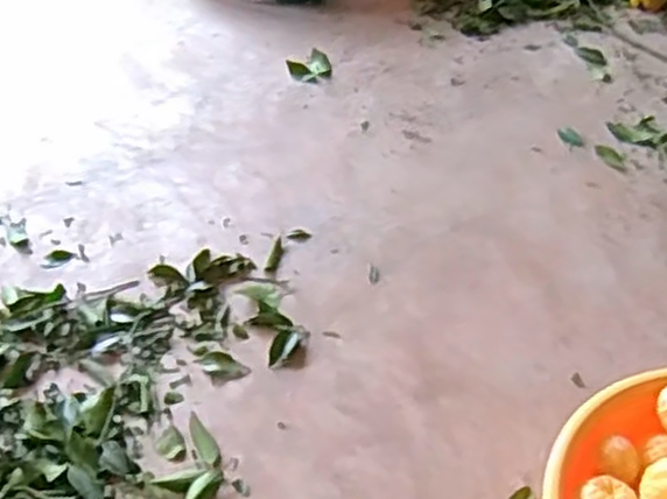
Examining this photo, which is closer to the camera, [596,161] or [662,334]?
[662,334]

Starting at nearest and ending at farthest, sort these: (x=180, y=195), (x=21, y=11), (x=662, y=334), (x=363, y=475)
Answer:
(x=363, y=475), (x=662, y=334), (x=180, y=195), (x=21, y=11)

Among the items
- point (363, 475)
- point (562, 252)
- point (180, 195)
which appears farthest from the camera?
point (180, 195)

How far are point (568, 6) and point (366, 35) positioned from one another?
371 millimetres

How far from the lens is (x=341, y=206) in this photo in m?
1.183

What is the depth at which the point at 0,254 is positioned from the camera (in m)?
1.153

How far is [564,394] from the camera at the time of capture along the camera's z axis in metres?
0.943

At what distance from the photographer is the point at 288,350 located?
39.28 inches

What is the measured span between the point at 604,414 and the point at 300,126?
0.720 meters

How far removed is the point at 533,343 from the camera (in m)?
1.007

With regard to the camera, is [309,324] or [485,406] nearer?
[485,406]

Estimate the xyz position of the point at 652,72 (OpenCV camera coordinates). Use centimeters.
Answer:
(52.3, -29.1, 137.9)

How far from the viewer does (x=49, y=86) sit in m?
1.466

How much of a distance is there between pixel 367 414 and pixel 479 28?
0.849m

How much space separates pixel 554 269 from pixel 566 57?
0.497 m

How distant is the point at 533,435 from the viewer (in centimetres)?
90.7

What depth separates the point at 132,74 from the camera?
146.6 centimetres

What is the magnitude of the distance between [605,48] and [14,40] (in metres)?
1.119

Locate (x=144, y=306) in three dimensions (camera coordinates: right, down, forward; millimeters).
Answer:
(-243, 72, 1064)

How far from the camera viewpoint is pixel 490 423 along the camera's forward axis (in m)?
0.920

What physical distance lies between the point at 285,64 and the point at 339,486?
2.680ft

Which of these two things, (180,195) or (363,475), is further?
(180,195)

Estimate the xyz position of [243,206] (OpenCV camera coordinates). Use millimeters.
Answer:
(-131, -62, 1198)
